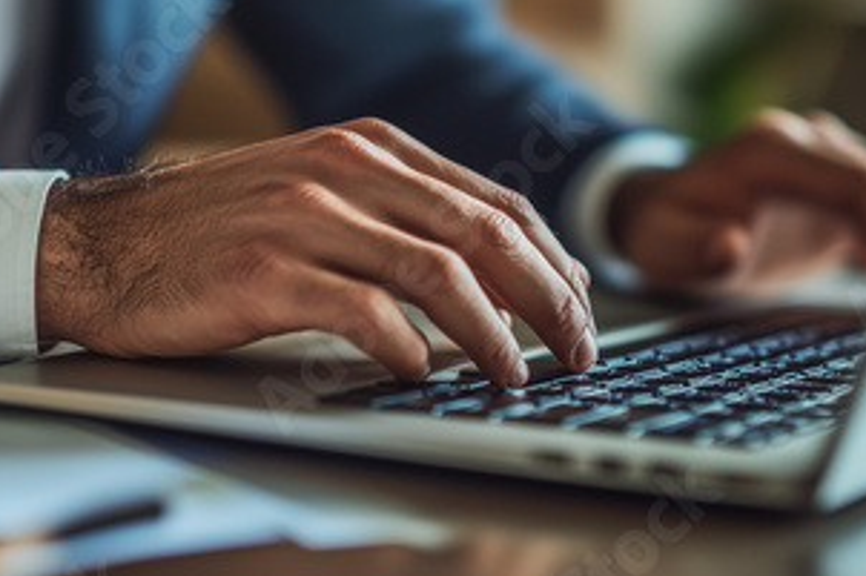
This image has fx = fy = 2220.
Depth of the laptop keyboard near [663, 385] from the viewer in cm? 64.6 cm.
